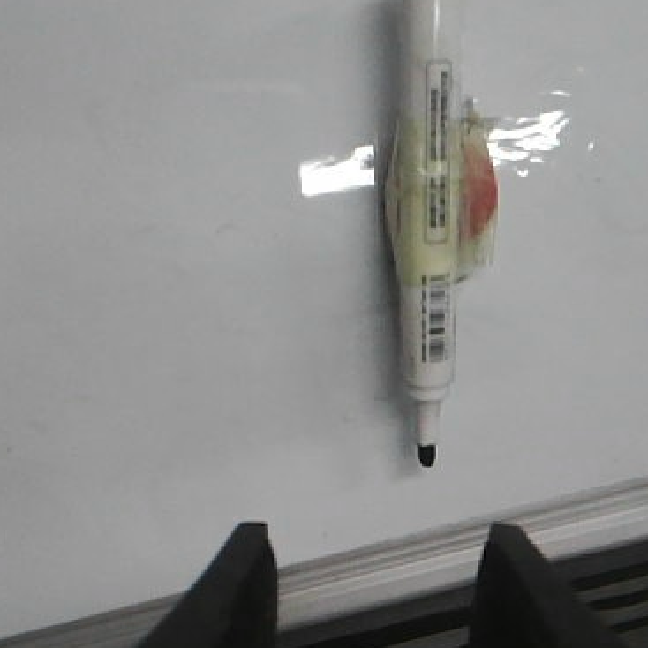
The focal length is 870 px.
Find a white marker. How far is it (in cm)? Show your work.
Location: (422, 189)
Endpoints: (387, 207), (461, 208)
Span in pixels = √((461 - 387)² + (208 - 207)²) = 74 px
Real span ≈ 1.9 cm
Depth = focal length × real span / span in pixels = 870 × 1.9 / 74 = 22.3 cm
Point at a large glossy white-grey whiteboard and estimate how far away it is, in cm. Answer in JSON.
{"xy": [101, 320], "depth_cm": 23.0}
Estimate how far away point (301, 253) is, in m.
0.23
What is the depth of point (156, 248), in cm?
22.6
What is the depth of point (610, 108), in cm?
23.5
